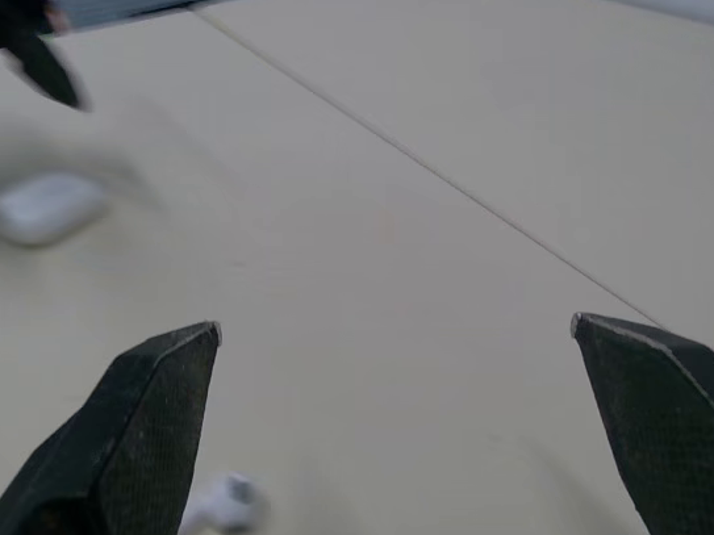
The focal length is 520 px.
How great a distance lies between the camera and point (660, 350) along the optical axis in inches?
2.89

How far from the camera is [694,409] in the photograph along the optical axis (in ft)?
0.21

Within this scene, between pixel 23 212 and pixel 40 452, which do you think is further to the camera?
pixel 23 212

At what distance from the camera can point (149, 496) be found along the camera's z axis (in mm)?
66

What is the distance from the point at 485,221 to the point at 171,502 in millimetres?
221

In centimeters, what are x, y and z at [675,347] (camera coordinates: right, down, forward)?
(4.6, 1.2, 7.3)

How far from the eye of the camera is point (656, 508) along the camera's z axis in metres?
0.07

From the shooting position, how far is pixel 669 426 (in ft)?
0.23

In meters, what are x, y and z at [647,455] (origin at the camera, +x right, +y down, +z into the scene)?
(0.044, 0.028, 0.075)

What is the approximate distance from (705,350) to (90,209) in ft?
0.94

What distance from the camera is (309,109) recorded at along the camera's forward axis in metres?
0.38

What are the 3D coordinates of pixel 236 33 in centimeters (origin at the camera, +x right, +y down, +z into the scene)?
(-12.4, -24.0, 52.9)

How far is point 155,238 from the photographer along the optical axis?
25.9 cm

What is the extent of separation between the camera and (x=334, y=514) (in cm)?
13.9

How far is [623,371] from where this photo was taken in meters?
0.08

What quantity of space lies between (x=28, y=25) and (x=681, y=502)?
0.34 m

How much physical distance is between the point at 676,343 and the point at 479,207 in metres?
0.21

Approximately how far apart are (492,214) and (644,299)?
0.278ft

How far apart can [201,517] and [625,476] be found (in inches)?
4.45

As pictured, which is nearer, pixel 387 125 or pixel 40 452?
pixel 40 452
